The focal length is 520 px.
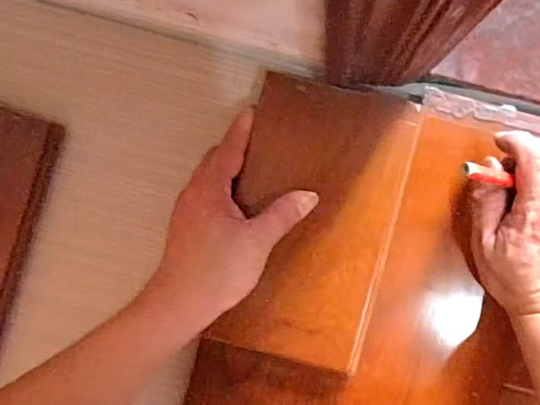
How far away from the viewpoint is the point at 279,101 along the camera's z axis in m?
0.406

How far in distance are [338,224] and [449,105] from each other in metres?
0.130

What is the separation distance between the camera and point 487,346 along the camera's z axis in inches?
16.02

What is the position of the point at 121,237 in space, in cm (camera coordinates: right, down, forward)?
(-13.5, 3.2, 48.9)

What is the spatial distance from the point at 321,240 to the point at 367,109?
10.8 cm

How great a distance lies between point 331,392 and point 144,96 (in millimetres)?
296

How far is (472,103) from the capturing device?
40.3 cm

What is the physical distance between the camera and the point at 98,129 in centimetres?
46.3

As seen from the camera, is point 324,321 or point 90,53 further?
point 90,53

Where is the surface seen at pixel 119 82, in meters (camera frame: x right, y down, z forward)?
(-0.129, -0.103, 0.459)

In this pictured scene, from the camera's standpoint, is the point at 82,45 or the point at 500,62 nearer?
the point at 500,62

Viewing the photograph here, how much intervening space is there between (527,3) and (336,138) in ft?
0.585

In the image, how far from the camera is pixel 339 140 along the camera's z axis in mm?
404

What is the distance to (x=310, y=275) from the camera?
40.9 centimetres

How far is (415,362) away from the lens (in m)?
0.416

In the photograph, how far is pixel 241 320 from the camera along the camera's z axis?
15.98 inches

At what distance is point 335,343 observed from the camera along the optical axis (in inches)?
15.98

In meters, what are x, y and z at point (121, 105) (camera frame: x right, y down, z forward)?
(-0.128, -0.084, 0.463)

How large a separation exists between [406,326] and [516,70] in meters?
0.220

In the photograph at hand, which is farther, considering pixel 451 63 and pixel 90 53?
pixel 90 53

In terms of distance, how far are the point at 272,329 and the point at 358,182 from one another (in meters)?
0.132
